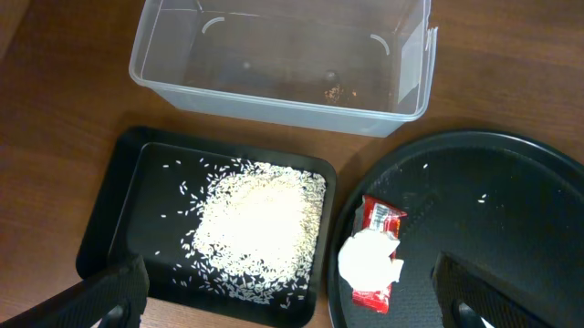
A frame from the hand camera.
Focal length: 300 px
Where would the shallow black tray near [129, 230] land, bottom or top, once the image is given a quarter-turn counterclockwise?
Bottom
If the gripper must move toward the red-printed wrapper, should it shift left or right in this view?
Right
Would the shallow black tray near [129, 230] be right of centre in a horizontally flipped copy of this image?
Yes
